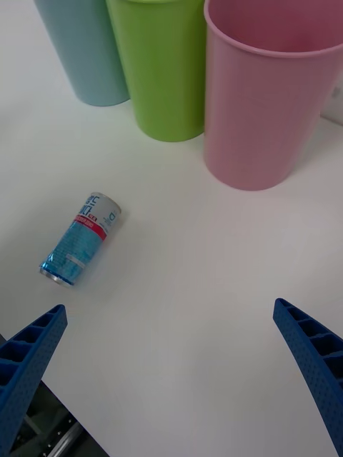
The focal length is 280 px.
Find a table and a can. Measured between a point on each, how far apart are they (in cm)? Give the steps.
Table: at (201, 286), depth ≈ 37.7 cm
Can: at (81, 238), depth ≈ 37.0 cm
Offset across the image ≈ 17.1 cm
Depth offset = 37.7 - 37.0 = 0.7 cm
Distance = √(offset across the image² + depth offset²) = √(17.1² + 0.7²) = 17.1 cm
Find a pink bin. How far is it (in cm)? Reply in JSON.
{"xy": [267, 100], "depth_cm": 29.3}
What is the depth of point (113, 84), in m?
0.519
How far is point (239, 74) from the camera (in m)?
0.281
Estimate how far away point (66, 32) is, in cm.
43.4
